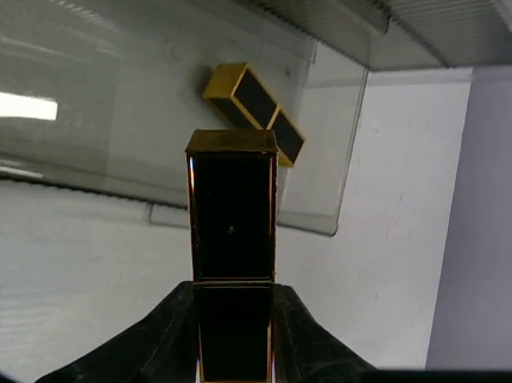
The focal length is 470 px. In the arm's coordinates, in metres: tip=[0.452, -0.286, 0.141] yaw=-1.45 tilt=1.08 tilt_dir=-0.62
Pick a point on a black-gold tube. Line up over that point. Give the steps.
Black-gold tube: at (229, 212)
Spot straight below the gripper: (54, 250)
Error right in the picture ≈ -0.016 m, ignoring height (the point only appears right of the landing spot because of the viewpoint)
Error up in the picture ≈ 0.028 m
Picture right, in the arm's axes = (cos(yaw), sin(yaw)) = (cos(-1.45), sin(-1.45)) = (0.121, -0.993)
Picture up, in the arm's axes = (-sin(yaw), cos(yaw)) = (0.993, 0.121)
Move = error right · picture right + error up · picture up = -0.016 · (0.121, -0.993) + 0.028 · (0.993, 0.121) = (0.026, 0.019) m
Goal = tip + move = (0.452, -0.286) + (0.026, 0.019) = (0.478, -0.267) m
Length of the move = √(0.026² + 0.019²) = 0.032 m
Already lined up (within 0.02 m)? 0.032 ≥ 0.02, so no
